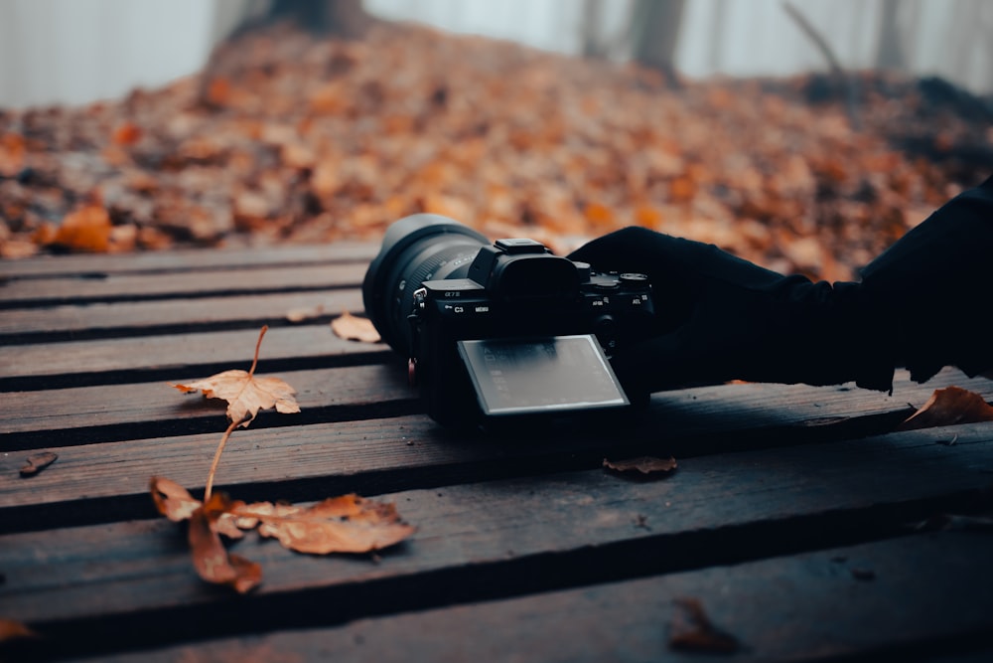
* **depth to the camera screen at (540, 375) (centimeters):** 61.7
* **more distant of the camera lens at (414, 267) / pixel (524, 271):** camera lens at (414, 267)
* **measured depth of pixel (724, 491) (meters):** 0.589
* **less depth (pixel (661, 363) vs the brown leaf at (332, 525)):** brown leaf at (332, 525)
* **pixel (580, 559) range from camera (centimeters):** 54.0
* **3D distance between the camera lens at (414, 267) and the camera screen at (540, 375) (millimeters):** 137
